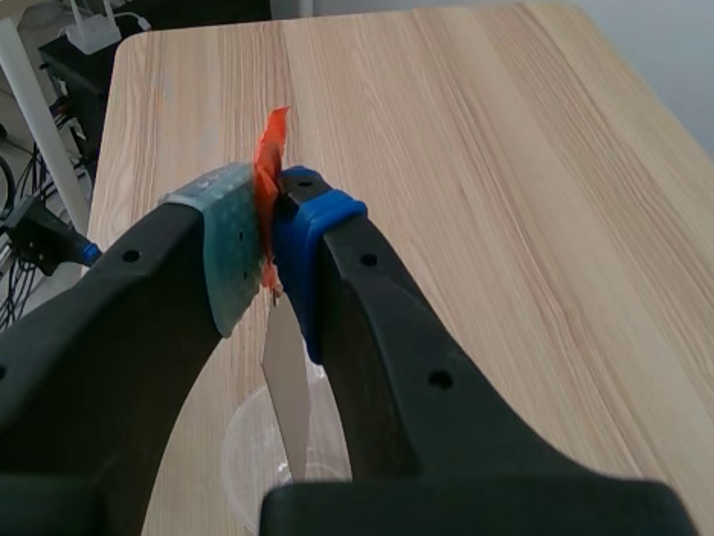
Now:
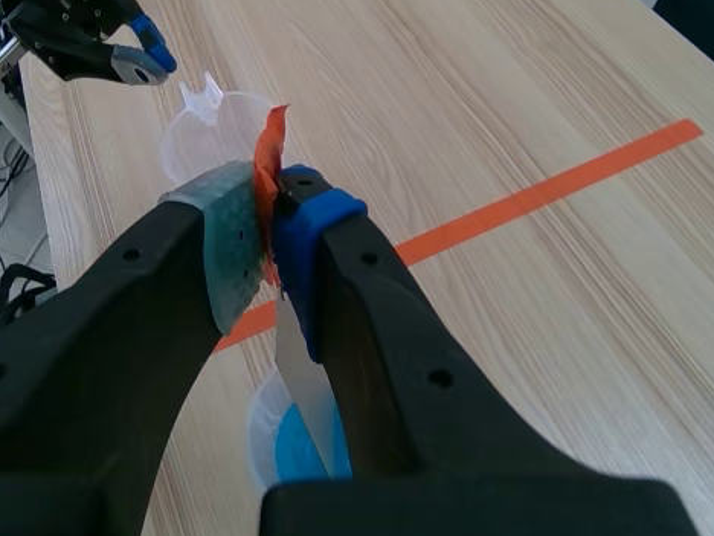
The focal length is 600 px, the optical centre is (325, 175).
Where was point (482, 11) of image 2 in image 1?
[654, 300]
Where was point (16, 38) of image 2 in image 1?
hidden
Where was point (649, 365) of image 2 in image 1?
out of view
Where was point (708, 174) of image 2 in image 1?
out of view
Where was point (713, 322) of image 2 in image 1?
out of view
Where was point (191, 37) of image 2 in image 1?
hidden
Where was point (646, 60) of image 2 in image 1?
out of view
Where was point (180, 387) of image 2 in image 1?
on the gripper
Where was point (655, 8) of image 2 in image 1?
out of view
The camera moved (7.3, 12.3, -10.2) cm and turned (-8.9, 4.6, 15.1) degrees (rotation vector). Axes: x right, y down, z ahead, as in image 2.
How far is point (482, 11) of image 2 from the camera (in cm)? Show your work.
Match in image 1: (654, 300)
Lens distortion: small
Without the rotation = (654, 300) rotated by (8.9, -4.6, -15.1) degrees = (600, 124)
Disparity in x = 600 - 482 = 118 px
Pixels from centre = 600 - 325 = 275 px
Depth = (focal length × move right - pixels from centre × move ahead) / disparity = (600 × 7.3 - 275 × (-10.2)) / 118 = (4380 - (-2805)) / 118 = 7185 / 118 = 60.9 cm
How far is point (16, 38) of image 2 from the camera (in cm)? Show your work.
Match in image 1: hidden, so can't triangulate
Estimated depth ≈ 33.6 cm
